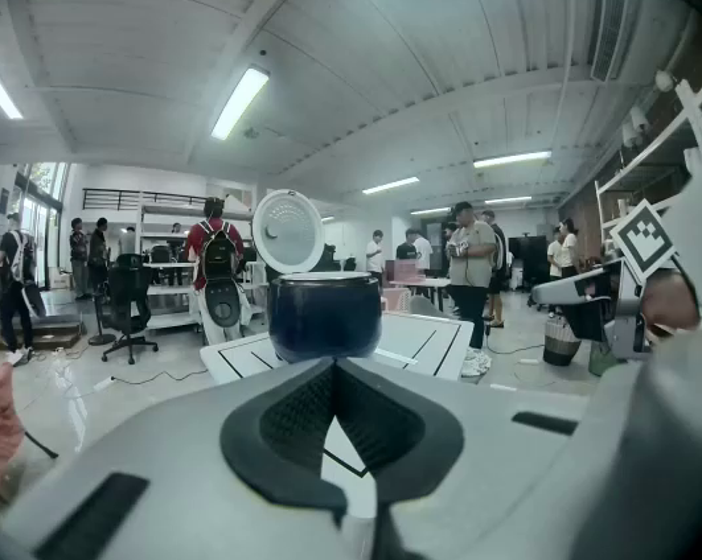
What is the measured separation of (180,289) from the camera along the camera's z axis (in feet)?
7.00

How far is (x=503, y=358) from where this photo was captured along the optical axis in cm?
186.4

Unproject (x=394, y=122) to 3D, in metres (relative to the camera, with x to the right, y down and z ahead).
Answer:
(0.611, -2.034, 2.121)

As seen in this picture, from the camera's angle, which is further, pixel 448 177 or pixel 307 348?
pixel 448 177

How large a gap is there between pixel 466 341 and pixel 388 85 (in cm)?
240.1

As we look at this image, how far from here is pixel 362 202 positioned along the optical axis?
16.345 feet

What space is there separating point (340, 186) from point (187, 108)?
3.56m

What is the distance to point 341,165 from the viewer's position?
344.4cm

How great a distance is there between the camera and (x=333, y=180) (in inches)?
161.68

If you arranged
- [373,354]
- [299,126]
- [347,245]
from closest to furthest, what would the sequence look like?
[373,354], [299,126], [347,245]

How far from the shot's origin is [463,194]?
490.3cm

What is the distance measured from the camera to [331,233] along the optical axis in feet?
16.77

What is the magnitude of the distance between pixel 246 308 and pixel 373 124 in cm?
297.8

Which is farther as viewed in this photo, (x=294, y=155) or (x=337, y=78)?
(x=294, y=155)

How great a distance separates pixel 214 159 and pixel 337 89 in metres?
2.38

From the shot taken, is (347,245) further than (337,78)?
Yes

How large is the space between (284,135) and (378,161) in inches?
70.03

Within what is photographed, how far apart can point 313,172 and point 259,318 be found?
9.894 feet

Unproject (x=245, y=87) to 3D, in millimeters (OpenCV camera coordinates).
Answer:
(-843, -1579, 1065)

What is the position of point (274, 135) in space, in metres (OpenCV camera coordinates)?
(-1.063, -2.056, 2.273)

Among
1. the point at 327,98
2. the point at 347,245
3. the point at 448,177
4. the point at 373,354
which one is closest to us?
the point at 373,354

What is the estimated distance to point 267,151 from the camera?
2681 mm

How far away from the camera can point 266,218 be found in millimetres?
501
